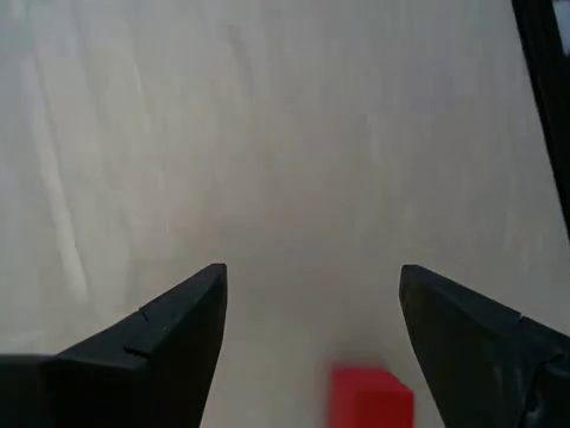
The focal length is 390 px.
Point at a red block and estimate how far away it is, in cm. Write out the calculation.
Location: (371, 396)
Endpoints: (328, 396), (413, 396)
Size in pixels = 413 - 328 = 85 px
Actual size ≈ 3.9 cm
Distance = focal length * actual size / size in pixels = 390 * 3.9 / 85 = 17.9 cm
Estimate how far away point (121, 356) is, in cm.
5.9
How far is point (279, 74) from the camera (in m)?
0.193
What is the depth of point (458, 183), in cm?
20.3
